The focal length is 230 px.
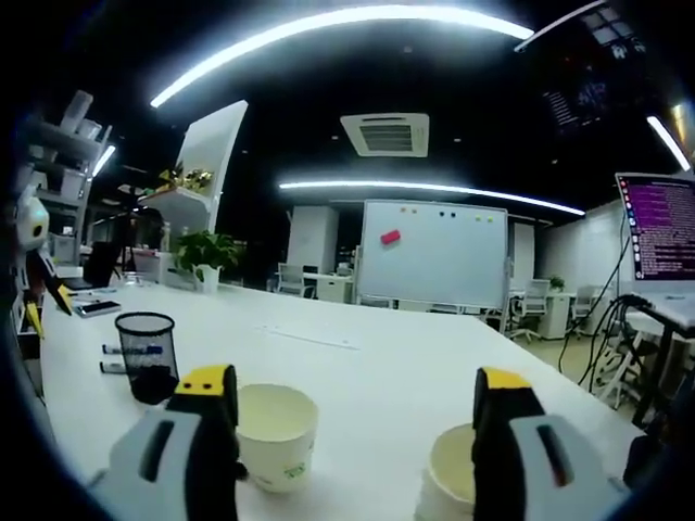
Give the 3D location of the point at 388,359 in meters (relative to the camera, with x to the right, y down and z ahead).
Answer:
(0.064, 0.209, 0.450)

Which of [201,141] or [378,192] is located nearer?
[201,141]

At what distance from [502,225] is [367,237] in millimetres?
835

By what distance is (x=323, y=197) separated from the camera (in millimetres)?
5606

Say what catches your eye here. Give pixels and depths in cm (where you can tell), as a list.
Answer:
- whiteboard (432,255): 127.1 cm
- laptop (657,244)
- pen holder (147,354)

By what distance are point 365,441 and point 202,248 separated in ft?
3.45

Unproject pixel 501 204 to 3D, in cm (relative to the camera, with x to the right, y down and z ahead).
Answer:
(323.9, -127.7, 434.1)

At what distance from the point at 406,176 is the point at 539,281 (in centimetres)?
288.2

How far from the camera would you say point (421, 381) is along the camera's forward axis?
349mm

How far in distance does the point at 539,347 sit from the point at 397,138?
3.54m

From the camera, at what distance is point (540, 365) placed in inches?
13.89

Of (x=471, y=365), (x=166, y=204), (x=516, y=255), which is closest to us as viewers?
(x=471, y=365)

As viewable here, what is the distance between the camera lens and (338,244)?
6518 mm

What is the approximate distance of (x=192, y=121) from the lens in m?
2.12

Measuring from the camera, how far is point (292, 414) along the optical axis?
0.427 feet

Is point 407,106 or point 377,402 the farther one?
point 407,106

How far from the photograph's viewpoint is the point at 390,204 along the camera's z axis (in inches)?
53.55

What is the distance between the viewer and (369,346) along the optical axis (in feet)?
1.74
